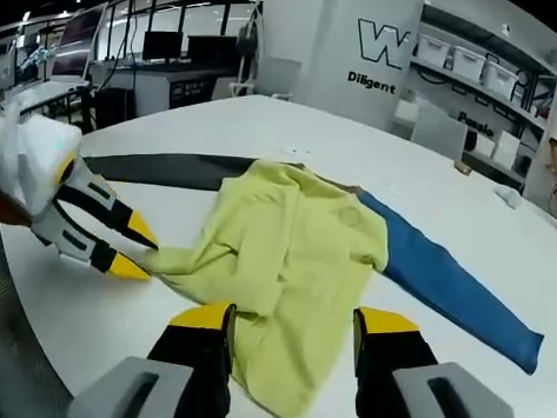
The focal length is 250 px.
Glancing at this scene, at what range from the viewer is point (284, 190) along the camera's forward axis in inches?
14.97

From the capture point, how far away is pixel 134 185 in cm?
37.0

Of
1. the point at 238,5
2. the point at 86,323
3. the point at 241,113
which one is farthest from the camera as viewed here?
the point at 238,5

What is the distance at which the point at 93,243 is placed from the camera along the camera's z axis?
182 millimetres

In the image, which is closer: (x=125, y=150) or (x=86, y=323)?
(x=86, y=323)

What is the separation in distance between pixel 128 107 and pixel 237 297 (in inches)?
87.38

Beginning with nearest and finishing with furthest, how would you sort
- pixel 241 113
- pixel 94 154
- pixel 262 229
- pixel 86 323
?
pixel 86 323 < pixel 262 229 < pixel 94 154 < pixel 241 113

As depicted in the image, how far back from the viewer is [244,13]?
200.5 centimetres

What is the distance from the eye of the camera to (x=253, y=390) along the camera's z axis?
162 mm

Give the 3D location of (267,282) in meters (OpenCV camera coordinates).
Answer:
(-0.011, 0.077, 0.256)

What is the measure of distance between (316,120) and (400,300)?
0.855m

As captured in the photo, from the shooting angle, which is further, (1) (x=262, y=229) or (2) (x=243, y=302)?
(1) (x=262, y=229)

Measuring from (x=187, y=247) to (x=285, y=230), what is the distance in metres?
0.124

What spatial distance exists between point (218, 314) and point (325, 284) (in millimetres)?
195

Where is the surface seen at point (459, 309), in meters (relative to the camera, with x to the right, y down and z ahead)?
(0.246, 0.142, 0.254)

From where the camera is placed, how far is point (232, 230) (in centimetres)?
31.0

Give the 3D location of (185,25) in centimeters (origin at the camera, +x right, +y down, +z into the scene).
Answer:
(-138.2, -264.8, 270.1)

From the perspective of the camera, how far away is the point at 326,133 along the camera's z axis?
0.830 meters

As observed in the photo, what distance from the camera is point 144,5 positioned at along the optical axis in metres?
2.603

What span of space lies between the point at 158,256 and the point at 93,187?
107 millimetres

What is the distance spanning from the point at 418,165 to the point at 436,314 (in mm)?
658

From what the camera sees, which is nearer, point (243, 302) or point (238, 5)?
point (243, 302)

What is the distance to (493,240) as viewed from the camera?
426 millimetres
